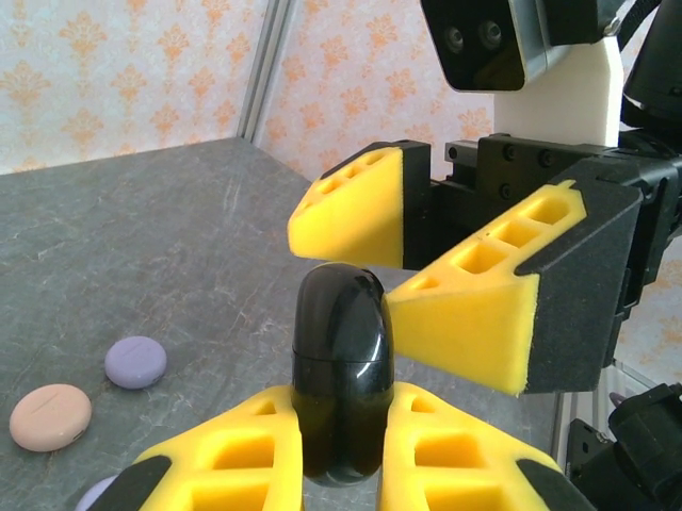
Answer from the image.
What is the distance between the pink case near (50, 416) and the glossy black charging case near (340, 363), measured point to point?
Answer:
Around 0.320m.
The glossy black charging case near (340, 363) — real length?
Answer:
0.043m end to end.
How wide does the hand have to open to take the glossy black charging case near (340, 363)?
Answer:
0.019m or so.
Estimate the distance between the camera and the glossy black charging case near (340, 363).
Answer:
Somewhere near 0.075m.
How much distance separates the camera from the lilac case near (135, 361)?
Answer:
About 0.357m.
